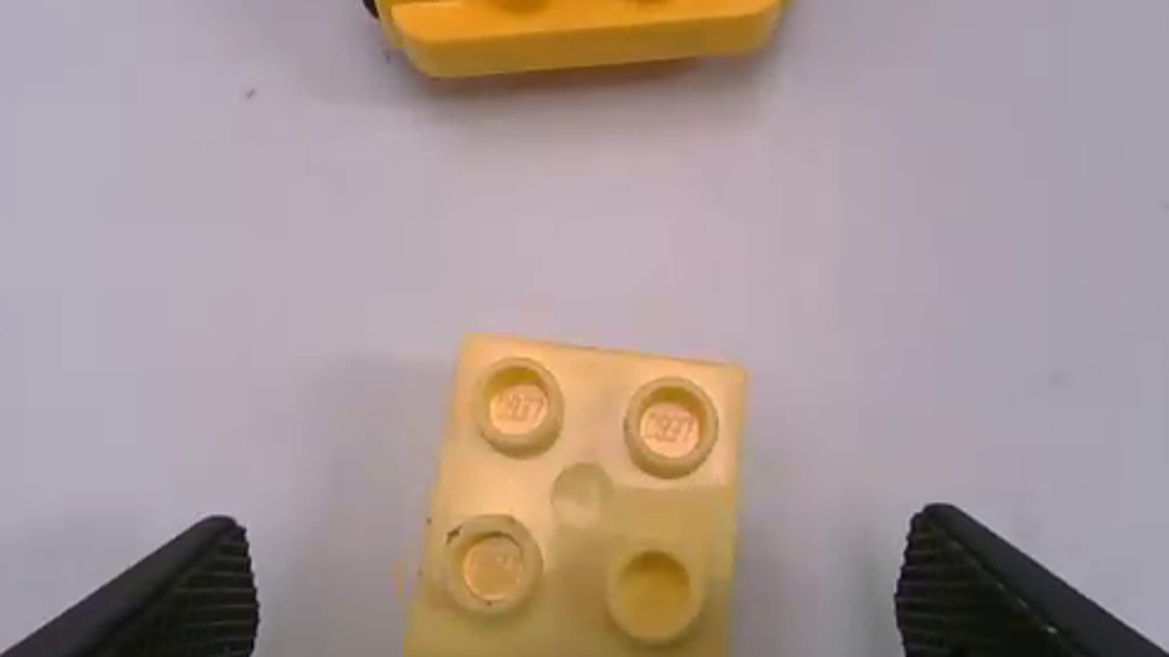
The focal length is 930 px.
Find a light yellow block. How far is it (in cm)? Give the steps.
Pixel: (579, 563)
Opposite edges: (424, 555), (730, 584)
Size in the image = sqrt((730 - 424)^2 + (584 - 555)^2) = 307 px
Real size ≈ 3.0 cm
Distance from the camera = focal length * real size / size in the image = 930 * 3.0 / 307 = 9.1 cm
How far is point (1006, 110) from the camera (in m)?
0.130
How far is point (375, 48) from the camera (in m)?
0.138
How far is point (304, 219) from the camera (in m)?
0.128
